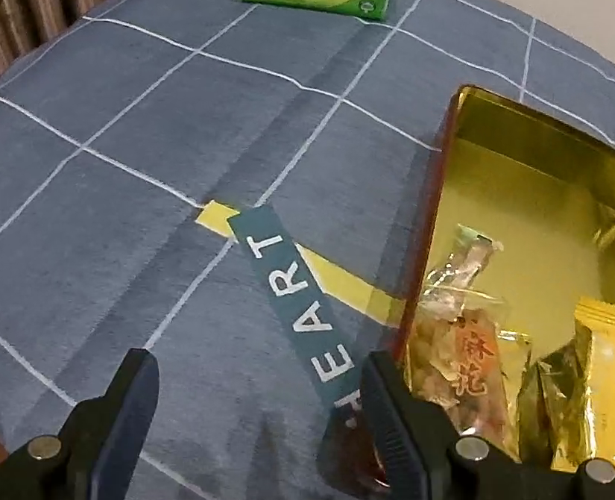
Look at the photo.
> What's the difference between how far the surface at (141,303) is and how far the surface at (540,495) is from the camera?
148 mm.
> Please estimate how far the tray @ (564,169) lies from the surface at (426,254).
174 mm.
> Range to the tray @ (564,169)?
289 mm.
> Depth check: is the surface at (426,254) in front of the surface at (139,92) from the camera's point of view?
Yes.
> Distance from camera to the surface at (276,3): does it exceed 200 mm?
Yes.
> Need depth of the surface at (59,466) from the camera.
66 mm.
